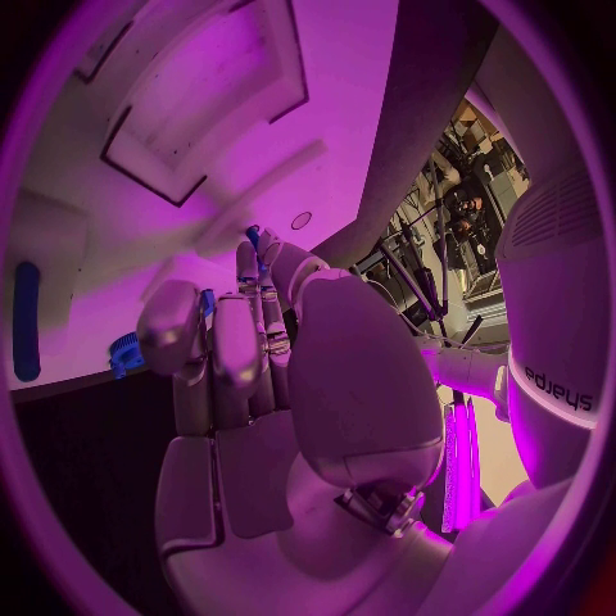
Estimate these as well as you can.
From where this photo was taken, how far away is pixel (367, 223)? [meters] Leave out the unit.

0.313

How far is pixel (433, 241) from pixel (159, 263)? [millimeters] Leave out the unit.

3232

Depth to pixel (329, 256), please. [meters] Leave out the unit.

0.352

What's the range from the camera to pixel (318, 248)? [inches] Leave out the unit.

10.9

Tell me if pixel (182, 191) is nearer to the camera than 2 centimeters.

No

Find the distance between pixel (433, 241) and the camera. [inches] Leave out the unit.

90.0

